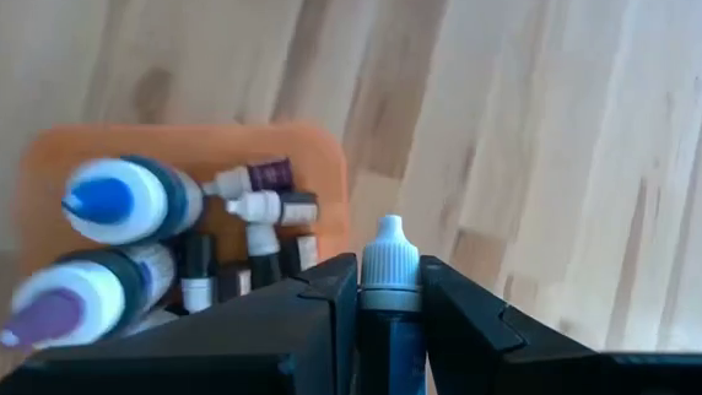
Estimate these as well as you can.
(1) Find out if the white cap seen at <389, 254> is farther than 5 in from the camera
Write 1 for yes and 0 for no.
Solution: 0
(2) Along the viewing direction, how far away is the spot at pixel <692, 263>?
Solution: 11.6 in
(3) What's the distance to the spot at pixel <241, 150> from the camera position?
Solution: 9.0 in
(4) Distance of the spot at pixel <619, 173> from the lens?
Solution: 11.0 in
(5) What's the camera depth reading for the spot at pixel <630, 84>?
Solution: 11.1 in
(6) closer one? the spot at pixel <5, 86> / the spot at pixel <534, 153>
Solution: The spot at pixel <5, 86>
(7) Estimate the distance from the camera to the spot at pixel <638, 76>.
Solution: 11.2 in
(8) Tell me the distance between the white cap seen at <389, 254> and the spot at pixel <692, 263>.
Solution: 12.7 in
